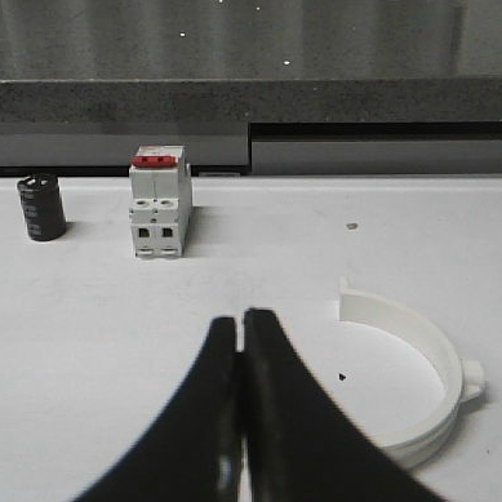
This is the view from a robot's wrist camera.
hmm, the small dark cylinder... left of my hand or right?
Answer: The answer is left.
How far ahead of the fingertips, along the approach axis, is the small dark cylinder?
Answer: I'd say 35.2 centimetres.
